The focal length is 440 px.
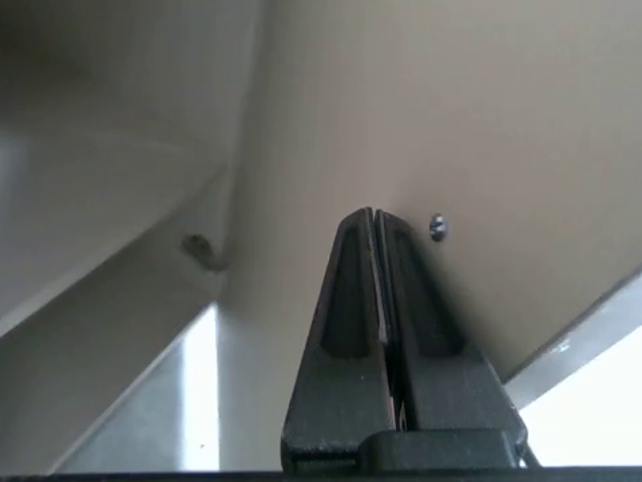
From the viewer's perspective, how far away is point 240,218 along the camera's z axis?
0.548 metres

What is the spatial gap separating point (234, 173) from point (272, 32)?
0.194 m

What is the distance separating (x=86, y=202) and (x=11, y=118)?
0.162 m

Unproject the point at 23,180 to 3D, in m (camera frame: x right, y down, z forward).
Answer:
(-0.301, -0.062, 0.454)

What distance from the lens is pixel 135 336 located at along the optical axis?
26.27 inches

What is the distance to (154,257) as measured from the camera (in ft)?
2.473

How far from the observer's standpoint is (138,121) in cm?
56.3

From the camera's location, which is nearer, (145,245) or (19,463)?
(19,463)

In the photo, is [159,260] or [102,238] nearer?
[102,238]

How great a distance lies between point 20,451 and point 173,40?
514 mm

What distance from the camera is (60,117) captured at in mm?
532

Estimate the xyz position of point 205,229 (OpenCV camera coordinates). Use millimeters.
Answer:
(-171, -17, 660)

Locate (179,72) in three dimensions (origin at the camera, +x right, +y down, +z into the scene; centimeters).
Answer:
(-16.3, -19.4, 51.4)

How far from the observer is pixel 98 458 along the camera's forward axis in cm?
65.9

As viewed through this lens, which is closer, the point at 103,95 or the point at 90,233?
the point at 90,233

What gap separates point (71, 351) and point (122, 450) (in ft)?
0.595

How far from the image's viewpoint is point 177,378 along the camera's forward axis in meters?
0.762

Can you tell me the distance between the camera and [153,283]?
735 millimetres

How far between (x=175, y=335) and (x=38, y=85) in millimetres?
388

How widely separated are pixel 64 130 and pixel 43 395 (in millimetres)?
339

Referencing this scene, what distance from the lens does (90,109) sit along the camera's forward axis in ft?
1.821
